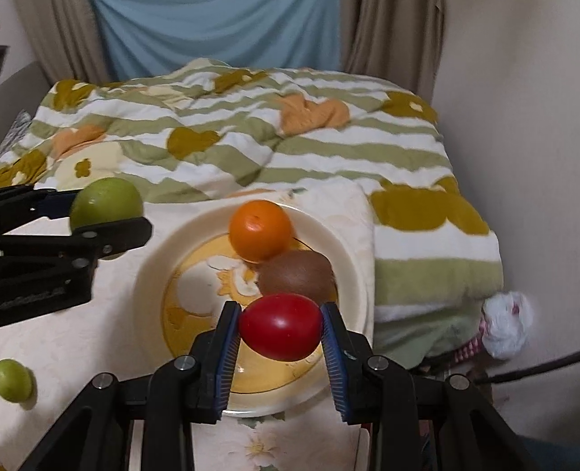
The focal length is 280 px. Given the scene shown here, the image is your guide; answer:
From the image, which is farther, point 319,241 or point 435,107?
point 435,107

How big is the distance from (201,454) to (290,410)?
0.085 metres

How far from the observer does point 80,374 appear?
0.635 feet

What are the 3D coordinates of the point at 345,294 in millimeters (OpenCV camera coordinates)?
(47, 51, 232)

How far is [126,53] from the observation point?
3.720ft

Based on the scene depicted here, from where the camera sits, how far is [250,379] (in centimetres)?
20.0

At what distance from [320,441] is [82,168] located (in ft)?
2.912

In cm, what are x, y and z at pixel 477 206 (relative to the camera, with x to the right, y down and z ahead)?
(60.2, -9.4, 73.8)

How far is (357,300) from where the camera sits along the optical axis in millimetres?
214

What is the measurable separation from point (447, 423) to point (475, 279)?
0.419m

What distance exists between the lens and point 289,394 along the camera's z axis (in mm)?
176

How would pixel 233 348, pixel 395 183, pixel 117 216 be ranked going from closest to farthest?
pixel 233 348 → pixel 117 216 → pixel 395 183

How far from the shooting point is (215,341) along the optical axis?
8.6 centimetres

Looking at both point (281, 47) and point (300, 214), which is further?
point (281, 47)

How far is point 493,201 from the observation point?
65.1cm

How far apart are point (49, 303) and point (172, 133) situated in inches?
28.14

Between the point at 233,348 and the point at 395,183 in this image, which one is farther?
the point at 395,183

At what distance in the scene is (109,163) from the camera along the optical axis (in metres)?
0.668

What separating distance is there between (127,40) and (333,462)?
1836 mm

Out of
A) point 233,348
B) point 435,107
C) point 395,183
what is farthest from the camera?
point 435,107

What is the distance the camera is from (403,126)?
73.8 cm

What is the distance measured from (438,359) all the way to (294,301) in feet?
2.439

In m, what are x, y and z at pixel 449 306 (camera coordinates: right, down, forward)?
(0.275, 0.120, 0.408)
